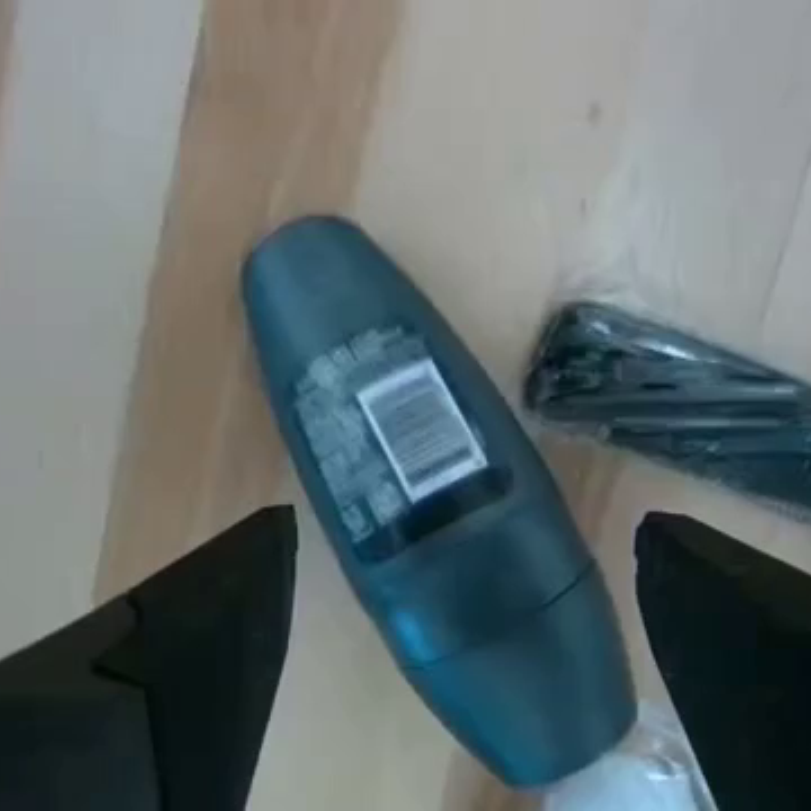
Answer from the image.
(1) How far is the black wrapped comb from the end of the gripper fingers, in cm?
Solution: About 9.6cm.
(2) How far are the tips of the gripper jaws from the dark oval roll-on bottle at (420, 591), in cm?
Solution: About 2.4cm.
